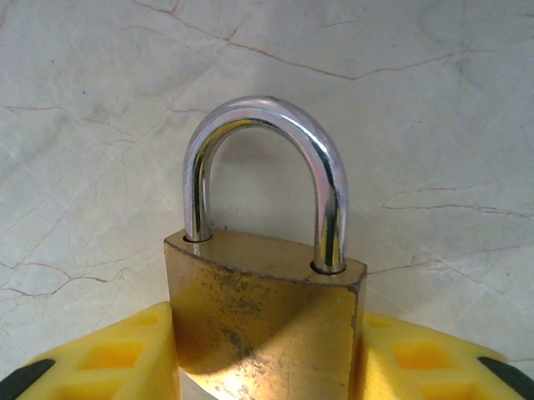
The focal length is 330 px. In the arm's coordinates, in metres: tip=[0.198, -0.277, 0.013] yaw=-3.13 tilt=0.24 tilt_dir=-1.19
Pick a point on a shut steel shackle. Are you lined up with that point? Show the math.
Shut steel shackle: at (267, 125)
Spot straight below the gripper: (265, 324)
Error right in the picture ≈ 0.002 m
Error up in the picture ≈ 0.055 m
Picture right, in the arm's axes = (cos(yaw), sin(yaw)) = (cos(-3.13), sin(-3.13)) = (-1.000, -0.012)
Picture up, in the arm's axes = (-sin(yaw), cos(yaw)) = (0.012, -1.000)
Move = error right × picture right + error up × picture up = 0.002 × (-1.000, -0.012) + 0.055 × (0.012, -1.000) = (-0.001, -0.055) m
Target = tip + move = (0.198, -0.277) + (-0.001, -0.055) = (0.197, -0.332) m
Distance to move = √((-0.001)² + (-0.055)²) = 0.055 m
Lined up (within 0.02 m)? 0.055 ≥ 0.02, so no
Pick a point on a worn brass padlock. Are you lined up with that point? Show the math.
Worn brass padlock: at (259, 308)
Spot straight below the gripper: (265, 324)
Error right in the picture ≈ 0.000 m
Error up in the picture ≈ 0.017 m
Picture right, in the arm's axes = (cos(yaw), sin(yaw)) = (cos(-3.13), sin(-3.13)) = (-1.000, -0.012)
Picture up, in the arm's axes = (-sin(yaw), cos(yaw)) = (0.012, -1.000)
Move = error right × picture right + error up × picture up = 0.000 × (-1.000, -0.012) + 0.017 × (0.012, -1.000) = (0.000, -0.017) m
Target = tip + move = (0.198, -0.277) + (0.000, -0.017) = (0.198, -0.294) m
Distance to move = √(0.000² + (-0.017)²) = 0.017 m
Lined up (within 0.02 m)? 0.017 < 0.02, so yes
